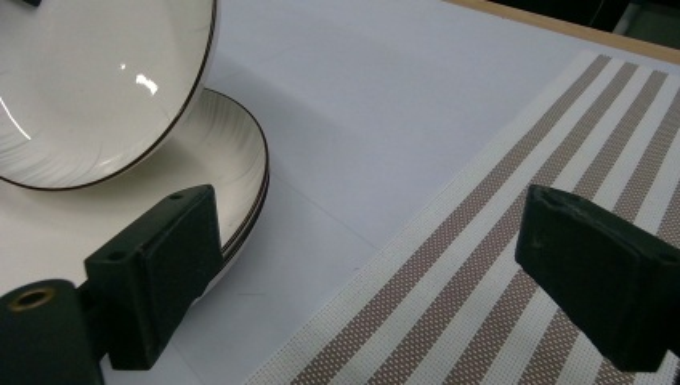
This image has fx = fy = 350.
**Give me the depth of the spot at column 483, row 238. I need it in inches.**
7.5in

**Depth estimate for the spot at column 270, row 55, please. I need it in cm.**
34.0cm

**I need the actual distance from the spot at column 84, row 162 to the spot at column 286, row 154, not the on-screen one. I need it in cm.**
11.7cm

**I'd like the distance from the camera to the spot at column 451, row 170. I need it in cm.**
22.8cm

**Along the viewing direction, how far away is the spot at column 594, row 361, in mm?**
147mm

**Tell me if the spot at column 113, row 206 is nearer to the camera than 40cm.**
yep

